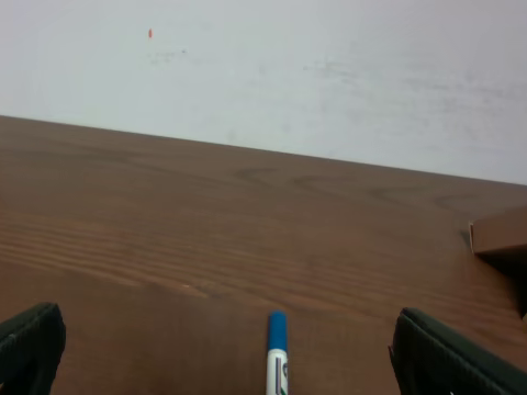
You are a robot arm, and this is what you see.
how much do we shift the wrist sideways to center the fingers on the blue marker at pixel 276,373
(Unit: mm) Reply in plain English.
The TCP must translate sideways to align with the blue marker at pixel 276,373, by 36 mm to the right.

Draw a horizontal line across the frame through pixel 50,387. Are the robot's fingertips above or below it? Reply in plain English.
The robot's fingertips appear above pixel 50,387 in the frame.

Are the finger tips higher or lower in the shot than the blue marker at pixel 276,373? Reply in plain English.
The finger tips are higher in the shot.

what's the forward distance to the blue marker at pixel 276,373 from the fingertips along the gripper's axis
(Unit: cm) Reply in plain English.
The remaining forward travel before the fingers are even with the blue marker at pixel 276,373 is 9.8 cm.

